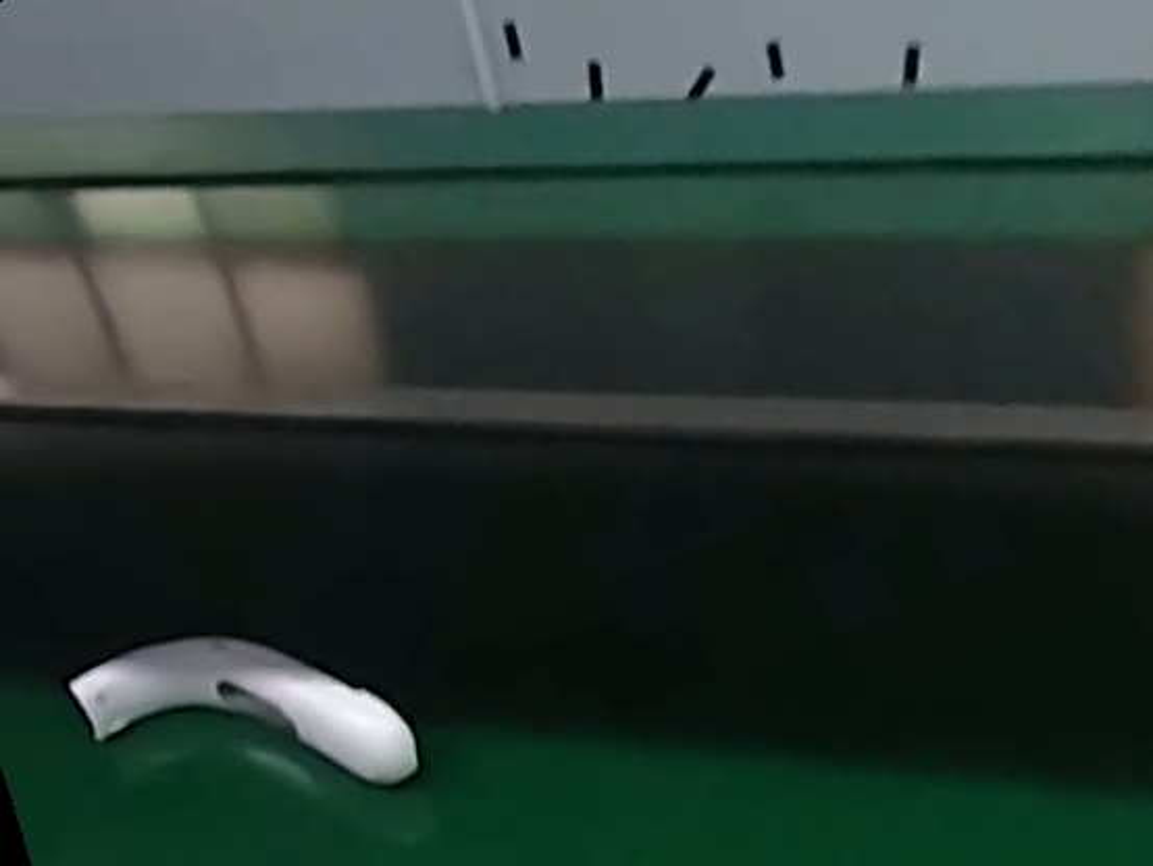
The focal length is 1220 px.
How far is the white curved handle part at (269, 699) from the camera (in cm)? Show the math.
Endpoints: (68, 683), (415, 736)
Actual span ≈ 18.9 cm
Span in the image = √((415 - 68)² + (736 - 683)²) = 351 px
Distance = focal length × actual span / span in the image = 1220 × 18.9 / 351 = 65.7 cm
